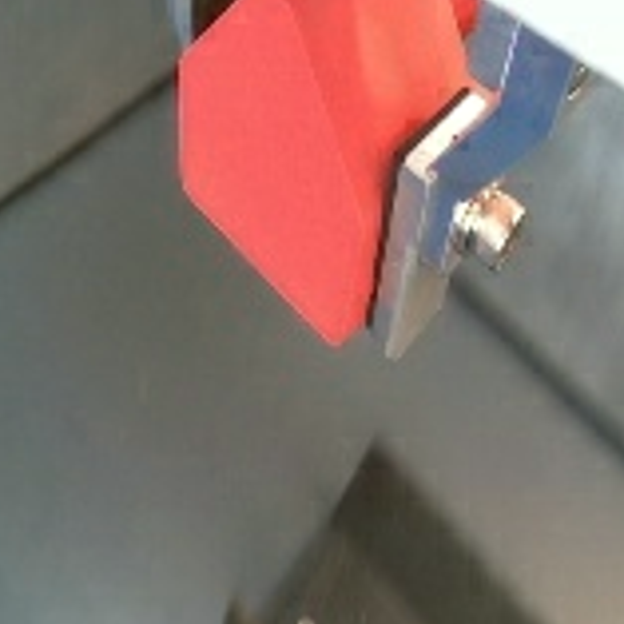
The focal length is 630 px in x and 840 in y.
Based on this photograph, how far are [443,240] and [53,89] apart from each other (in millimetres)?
352

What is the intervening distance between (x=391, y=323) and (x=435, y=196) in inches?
0.99

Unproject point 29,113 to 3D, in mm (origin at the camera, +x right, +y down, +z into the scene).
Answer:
(-179, -95, 384)

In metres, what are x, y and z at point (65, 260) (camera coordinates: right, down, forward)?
(-0.151, -0.024, 0.372)

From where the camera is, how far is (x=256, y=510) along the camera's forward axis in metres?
0.32

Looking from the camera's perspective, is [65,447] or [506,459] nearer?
[65,447]

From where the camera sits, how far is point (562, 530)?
0.34 meters

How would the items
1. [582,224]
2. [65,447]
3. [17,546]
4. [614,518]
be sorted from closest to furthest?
[17,546]
[65,447]
[614,518]
[582,224]

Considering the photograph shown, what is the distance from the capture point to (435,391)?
0.37 metres

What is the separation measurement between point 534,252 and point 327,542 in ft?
0.59

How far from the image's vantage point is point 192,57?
13.6 cm

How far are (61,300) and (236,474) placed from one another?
0.13 m

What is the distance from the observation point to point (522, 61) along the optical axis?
0.324 ft

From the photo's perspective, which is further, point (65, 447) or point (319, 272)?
point (65, 447)

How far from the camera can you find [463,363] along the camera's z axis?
38.0 centimetres

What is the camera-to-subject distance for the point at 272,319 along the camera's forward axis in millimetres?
375

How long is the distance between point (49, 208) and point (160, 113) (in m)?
0.10

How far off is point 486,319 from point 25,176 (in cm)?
29.9

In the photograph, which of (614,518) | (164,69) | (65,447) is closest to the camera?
(65,447)

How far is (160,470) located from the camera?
322 mm

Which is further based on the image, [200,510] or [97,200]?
[97,200]

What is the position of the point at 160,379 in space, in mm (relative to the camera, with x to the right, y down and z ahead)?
(-85, 29, 346)

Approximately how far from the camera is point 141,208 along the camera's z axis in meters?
0.40
